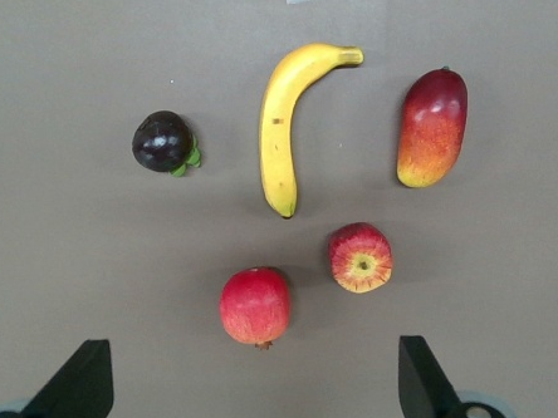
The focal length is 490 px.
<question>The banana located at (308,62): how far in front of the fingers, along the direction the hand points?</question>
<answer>32.7 centimetres</answer>
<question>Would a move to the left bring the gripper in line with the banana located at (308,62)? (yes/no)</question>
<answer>No</answer>
